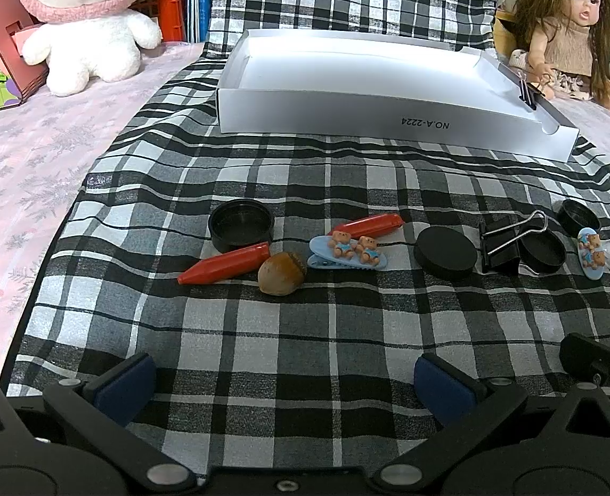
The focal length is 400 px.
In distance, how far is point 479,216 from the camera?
224 millimetres

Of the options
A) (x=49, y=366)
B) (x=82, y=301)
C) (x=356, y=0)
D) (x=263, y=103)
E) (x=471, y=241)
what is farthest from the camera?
(x=356, y=0)

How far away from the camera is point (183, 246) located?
19.9 cm

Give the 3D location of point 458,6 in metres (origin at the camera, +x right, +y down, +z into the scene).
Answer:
(0.217, -0.338, 0.451)

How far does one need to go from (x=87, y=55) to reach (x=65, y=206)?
274 mm

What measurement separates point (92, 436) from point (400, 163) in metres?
0.234

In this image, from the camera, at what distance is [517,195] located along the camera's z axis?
9.47 inches

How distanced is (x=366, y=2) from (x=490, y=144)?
0.287 m

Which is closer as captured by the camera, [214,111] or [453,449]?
[453,449]

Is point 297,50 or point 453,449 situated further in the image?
point 297,50

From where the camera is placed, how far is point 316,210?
22.4cm

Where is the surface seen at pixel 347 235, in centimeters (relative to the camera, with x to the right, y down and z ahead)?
(2.1, -0.6, 19.4)

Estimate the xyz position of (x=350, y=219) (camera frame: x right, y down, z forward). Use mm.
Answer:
(26, -16, 222)

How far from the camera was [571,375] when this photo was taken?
14.8cm

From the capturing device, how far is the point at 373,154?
26.9cm

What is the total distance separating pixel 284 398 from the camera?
5.68 inches

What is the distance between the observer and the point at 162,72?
1.336ft

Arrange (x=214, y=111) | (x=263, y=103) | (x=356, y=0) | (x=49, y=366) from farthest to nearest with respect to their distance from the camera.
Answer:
(x=356, y=0), (x=214, y=111), (x=263, y=103), (x=49, y=366)

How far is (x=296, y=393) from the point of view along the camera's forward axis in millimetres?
146

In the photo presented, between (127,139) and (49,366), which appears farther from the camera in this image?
(127,139)

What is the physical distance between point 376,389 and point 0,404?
12.9cm

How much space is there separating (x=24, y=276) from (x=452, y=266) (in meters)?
0.227

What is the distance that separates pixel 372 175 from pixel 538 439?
0.653 ft
